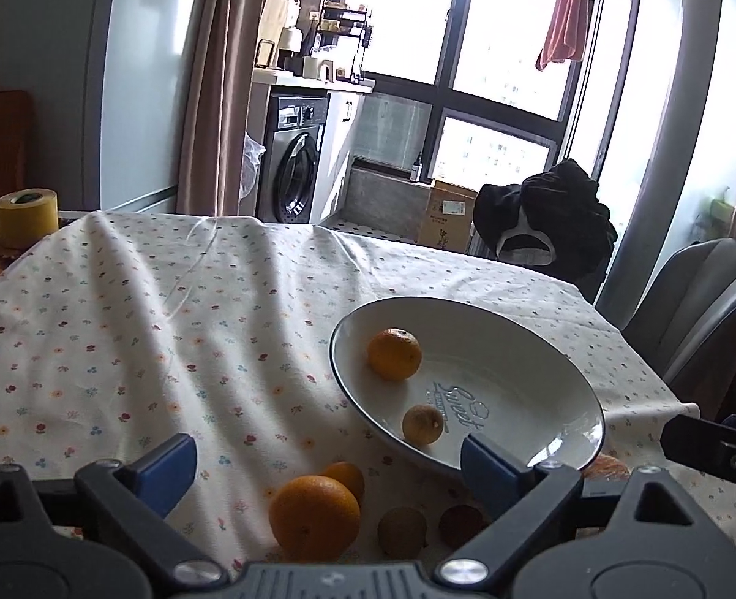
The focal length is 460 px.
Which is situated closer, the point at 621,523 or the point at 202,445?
the point at 621,523

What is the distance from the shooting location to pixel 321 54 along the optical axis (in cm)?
265.0

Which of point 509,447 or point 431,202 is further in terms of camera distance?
point 431,202

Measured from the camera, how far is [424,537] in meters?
0.212

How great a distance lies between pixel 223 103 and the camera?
1.179 m

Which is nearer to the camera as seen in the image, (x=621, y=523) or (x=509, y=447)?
(x=621, y=523)

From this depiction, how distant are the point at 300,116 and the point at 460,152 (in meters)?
1.375

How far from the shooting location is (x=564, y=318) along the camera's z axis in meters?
0.529

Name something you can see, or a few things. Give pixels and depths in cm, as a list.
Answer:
- floral cloth (103, 338): 30.8 cm
- brown kiwi-like fruit (402, 530): 20.8 cm
- large orange (315, 517): 18.9 cm
- reddish round fruit (462, 525): 22.1 cm

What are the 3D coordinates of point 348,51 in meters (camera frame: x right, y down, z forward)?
(-0.097, -1.575, 2.583)

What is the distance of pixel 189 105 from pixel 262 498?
3.880ft

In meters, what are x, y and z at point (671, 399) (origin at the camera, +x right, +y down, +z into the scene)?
(0.341, 0.103, 0.416)

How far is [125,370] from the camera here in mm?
282

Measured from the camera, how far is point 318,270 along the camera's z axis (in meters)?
0.494

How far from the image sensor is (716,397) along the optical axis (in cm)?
105.1

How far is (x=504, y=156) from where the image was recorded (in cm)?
280.8

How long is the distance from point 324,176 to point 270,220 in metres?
0.671

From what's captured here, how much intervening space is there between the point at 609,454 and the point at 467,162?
2804mm
